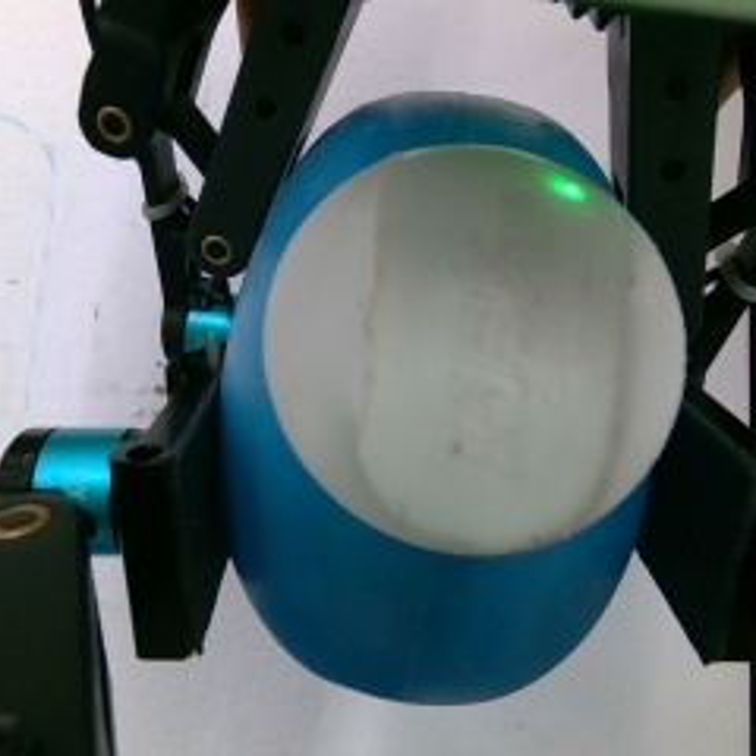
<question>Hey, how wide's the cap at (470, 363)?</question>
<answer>roughly 5.2 cm</answer>
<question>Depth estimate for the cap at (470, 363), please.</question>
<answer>roughly 6.7 cm</answer>
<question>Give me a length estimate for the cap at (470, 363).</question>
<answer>roughly 8.0 cm</answer>
